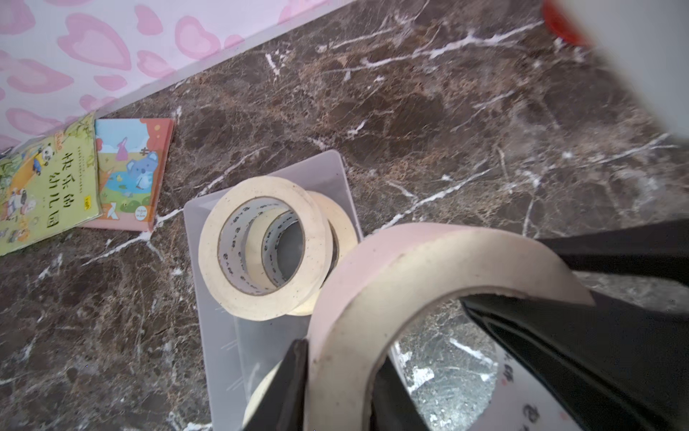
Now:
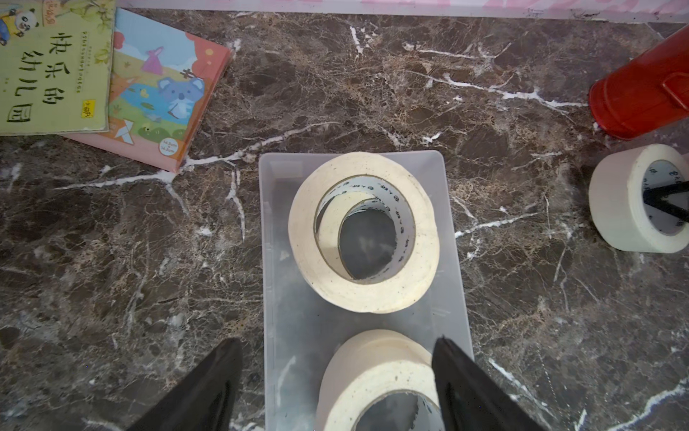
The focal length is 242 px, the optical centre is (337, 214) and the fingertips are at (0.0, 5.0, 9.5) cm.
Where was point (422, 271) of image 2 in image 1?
[314, 272]
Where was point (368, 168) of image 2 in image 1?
[256, 191]
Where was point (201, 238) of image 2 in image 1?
[175, 278]
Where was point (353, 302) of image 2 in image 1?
[255, 313]
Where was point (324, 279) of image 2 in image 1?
[229, 298]
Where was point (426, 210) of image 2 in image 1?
[313, 214]
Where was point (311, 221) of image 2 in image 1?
[215, 251]
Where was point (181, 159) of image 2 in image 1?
[151, 219]
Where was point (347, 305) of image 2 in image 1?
[250, 316]
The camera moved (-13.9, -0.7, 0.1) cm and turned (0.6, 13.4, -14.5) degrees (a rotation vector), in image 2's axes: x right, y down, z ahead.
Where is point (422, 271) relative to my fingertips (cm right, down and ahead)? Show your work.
In image 1: (314, 272)
Lens distortion: small
Without the rotation = (314, 272) rotated by (-0.6, -13.4, 14.5) degrees = (240, 263)
Parallax in x = 240 - 422 = -182 px
Pixels from centre = 240 - 337 = -97 px
Depth = (focal length * move right - pixels from centre * move ahead) / parallax = (242 * (-13.9) - (-97) * 0.1) / (-182) = (-3363.8 - (-9.7)) / (-182) = -3354.1 / (-182) = 18.4 cm
Right of the camera ≈ 6.5 cm
Down from the camera ≈ 4.1 cm
From the fingertips = (right, down, depth) - fingertips = (6.5, 4.1, 18.4) - (0.0, 5.0, 9.5) = (6.5, -0.9, 8.9) cm
If I closed now, would that point be between the fingertips? no
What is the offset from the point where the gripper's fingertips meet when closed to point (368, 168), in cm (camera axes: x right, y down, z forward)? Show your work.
In image 1: (256, 191)
Lens distortion: small
Without the rotation = (256, 191) rotated by (-0.6, -13.4, 14.5) degrees = (197, 162)
Parallax in x = 197 - 368 = -171 px
Pixels from centre = 197 - 337 = -140 px
Depth = (focal length * move right - pixels from centre * move ahead) / parallax = (242 * (-13.9) - (-140) * 0.1) / (-171) = (-3363.8 - (-14)) / (-171) = -3349.8 / (-171) = 19.6 cm
Right of the camera ≈ 2.5 cm
Down from the camera ≈ -3.4 cm
From the fingertips = (right, down, depth) - fingertips = (2.5, -3.4, 19.6) - (0.0, 5.0, 9.5) = (2.5, -8.4, 10.1) cm
If I closed now, would that point be between the fingertips? no
